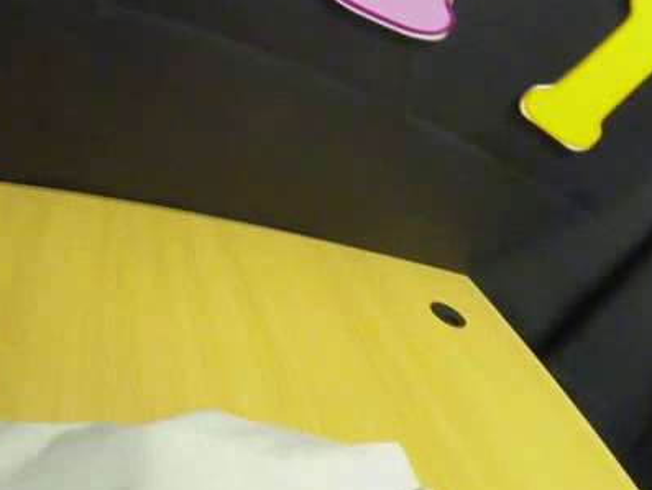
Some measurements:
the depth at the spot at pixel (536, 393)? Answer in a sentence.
It's roughly 0.654 m from the lens.
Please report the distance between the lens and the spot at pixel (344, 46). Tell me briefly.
Estimated at 0.515 m.
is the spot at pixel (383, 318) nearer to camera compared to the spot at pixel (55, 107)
Nope
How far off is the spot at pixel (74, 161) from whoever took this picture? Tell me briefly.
Roughly 0.522 m from the viewpoint.
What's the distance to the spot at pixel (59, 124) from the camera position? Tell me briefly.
0.478 m.
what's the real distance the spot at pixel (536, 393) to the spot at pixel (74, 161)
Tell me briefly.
Close to 0.666 m.
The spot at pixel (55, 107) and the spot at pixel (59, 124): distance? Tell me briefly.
Somewhere around 0.023 m.
